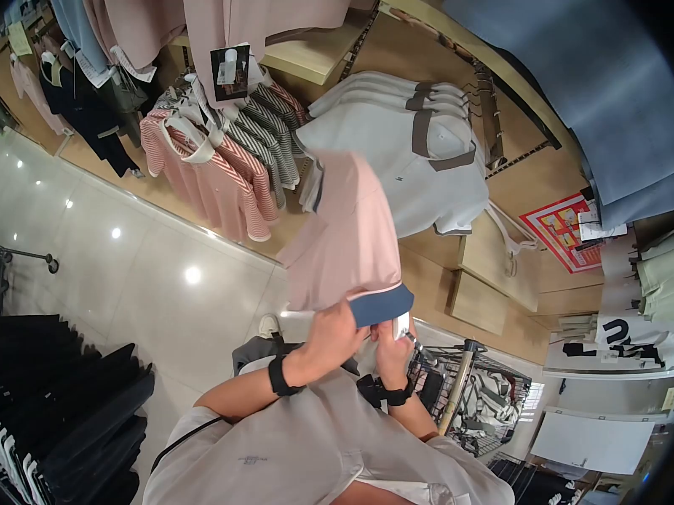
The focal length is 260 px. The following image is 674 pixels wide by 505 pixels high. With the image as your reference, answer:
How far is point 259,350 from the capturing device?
23.59 inches

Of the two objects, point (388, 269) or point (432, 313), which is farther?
point (432, 313)

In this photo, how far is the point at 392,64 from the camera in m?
0.518

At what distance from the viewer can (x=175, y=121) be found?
462 mm

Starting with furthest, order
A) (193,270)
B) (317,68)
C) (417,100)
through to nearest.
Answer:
(193,270) > (417,100) > (317,68)

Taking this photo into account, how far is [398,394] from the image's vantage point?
0.377m

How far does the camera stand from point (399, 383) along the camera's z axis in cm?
37.6

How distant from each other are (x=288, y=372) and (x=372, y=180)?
0.296 meters

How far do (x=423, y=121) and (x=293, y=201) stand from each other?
99.6 centimetres

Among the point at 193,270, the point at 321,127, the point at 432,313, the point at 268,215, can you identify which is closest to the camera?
the point at 321,127

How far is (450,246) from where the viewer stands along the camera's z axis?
161.2 cm

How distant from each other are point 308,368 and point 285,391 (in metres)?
0.057

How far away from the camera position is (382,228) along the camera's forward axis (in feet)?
1.145

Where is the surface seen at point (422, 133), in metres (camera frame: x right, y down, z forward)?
(0.193, -0.261, 0.505)

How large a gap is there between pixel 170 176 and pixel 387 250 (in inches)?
33.49

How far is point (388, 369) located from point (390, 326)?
7.7 cm

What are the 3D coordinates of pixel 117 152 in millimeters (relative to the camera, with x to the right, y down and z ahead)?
(-931, -436, 744)

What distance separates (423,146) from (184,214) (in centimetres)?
118.9

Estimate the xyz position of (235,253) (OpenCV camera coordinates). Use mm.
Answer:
(-551, 6, 1327)

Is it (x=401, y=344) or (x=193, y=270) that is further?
(x=193, y=270)

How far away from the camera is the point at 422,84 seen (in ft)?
1.697

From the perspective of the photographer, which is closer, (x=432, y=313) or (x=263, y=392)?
(x=263, y=392)

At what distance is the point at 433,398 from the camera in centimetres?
77.1
